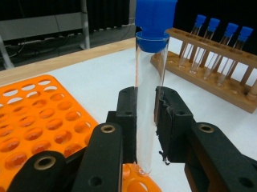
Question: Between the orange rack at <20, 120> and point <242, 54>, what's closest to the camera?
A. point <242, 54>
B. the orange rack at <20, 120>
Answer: B

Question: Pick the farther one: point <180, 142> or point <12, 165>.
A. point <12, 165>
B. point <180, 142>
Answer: A

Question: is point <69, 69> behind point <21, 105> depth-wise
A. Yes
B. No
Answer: A

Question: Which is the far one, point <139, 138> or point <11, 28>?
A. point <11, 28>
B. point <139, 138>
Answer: A

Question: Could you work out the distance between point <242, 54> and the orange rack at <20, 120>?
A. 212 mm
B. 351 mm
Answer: B

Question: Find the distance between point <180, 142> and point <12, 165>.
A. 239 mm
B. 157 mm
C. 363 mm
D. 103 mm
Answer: B

